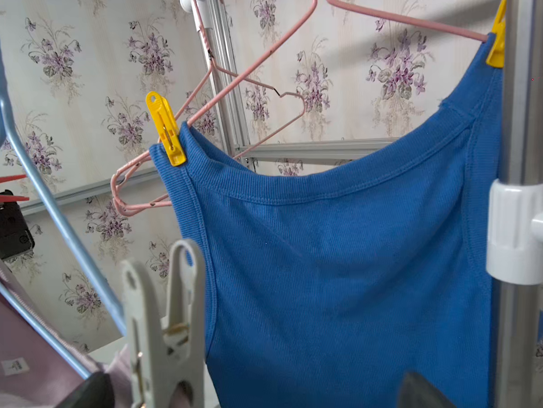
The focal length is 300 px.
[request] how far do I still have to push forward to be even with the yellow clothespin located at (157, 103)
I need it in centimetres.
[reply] Something like 18.9 cm.
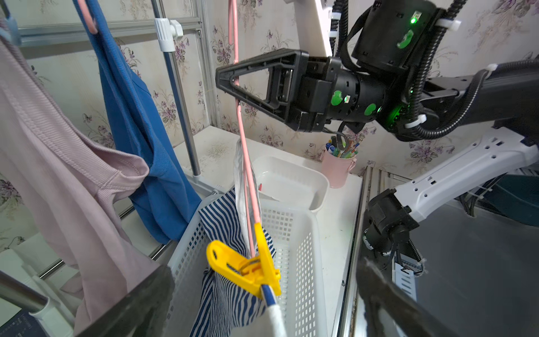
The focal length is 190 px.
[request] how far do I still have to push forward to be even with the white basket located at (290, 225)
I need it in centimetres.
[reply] Something like 26.8 cm.
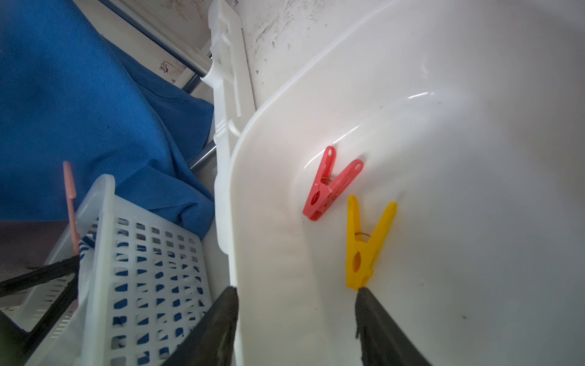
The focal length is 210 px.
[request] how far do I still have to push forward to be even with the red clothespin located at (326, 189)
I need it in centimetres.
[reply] Something like 7.3 cm.
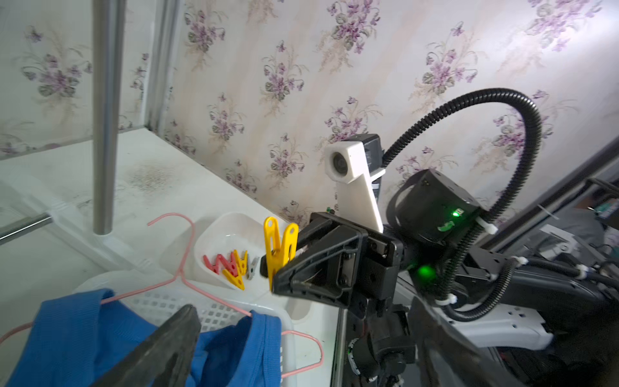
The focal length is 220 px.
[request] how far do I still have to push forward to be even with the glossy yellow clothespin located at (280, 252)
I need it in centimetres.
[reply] Something like 6.3 cm.
